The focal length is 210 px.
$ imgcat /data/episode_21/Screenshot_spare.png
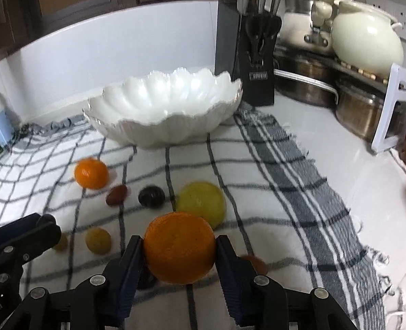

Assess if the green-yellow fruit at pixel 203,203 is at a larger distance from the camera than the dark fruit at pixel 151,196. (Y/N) N
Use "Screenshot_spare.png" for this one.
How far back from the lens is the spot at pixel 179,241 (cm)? 10.4 cm
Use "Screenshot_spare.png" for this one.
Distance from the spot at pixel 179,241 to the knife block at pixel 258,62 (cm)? 39.2 cm
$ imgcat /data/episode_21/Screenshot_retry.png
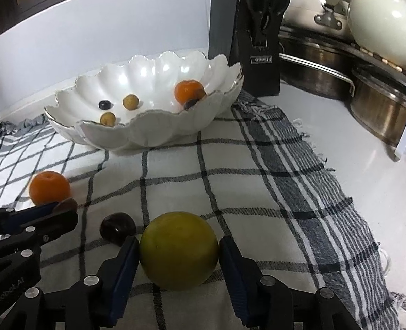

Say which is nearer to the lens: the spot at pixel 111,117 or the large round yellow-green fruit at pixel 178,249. The large round yellow-green fruit at pixel 178,249
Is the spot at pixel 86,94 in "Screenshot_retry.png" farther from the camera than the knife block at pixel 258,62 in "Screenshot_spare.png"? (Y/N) N
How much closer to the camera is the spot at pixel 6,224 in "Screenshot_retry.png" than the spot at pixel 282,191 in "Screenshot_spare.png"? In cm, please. 13.9 cm
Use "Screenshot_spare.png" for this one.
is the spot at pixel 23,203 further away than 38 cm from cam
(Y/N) N
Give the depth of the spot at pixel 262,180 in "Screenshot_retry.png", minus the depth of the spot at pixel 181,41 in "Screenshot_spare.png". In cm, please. -27.3 cm
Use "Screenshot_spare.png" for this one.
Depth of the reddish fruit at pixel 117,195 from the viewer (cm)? 22.8 cm
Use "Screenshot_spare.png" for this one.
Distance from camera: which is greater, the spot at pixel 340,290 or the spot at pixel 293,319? The spot at pixel 340,290
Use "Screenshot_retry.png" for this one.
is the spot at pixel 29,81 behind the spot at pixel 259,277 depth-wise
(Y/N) Y
